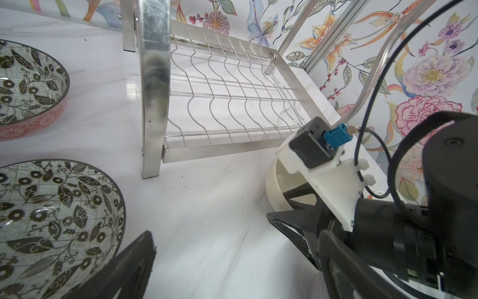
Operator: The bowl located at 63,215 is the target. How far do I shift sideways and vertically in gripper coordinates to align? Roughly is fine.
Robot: 0.17 metres to the left / 0.04 metres down.
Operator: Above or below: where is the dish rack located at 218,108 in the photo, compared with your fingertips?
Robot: Above.
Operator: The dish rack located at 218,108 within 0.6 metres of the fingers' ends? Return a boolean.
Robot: True
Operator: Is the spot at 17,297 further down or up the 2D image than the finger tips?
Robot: Down.
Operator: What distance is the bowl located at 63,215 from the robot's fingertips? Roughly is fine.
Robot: Roughly 0.19 metres.
